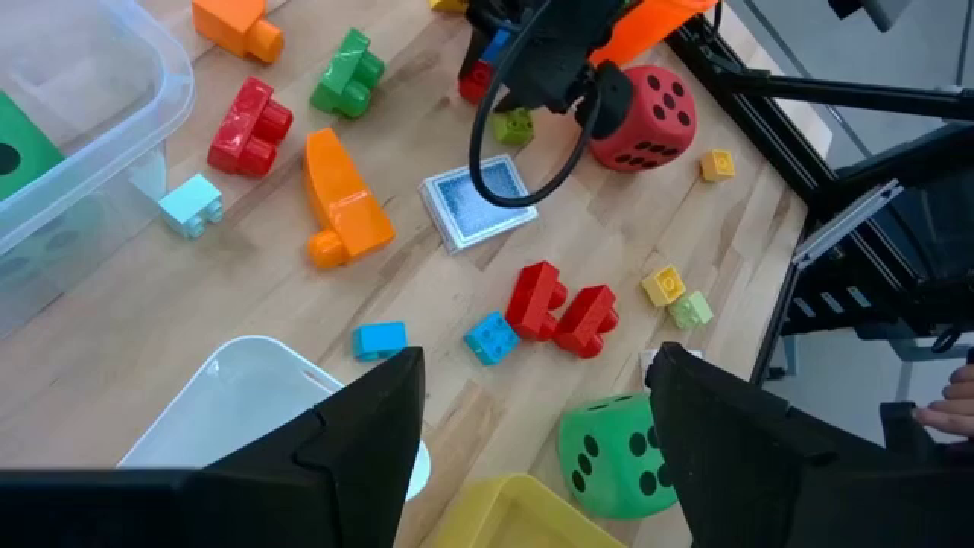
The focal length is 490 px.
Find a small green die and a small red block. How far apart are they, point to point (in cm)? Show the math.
Small green die: at (512, 124), depth: about 46.1 cm
Small red block: at (589, 318), depth: about 43.1 cm
Difference across the image: about 19.1 cm
Depth difference = 46.1 - 43.1 = 3.0 cm
Total distance = sqrt(difference across the image^2 + depth difference^2) = sqrt(19.1^2 + 3.0^2) = 19.3 cm
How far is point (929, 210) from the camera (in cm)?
78.9
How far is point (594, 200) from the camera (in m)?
0.512
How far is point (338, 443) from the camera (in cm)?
6.4
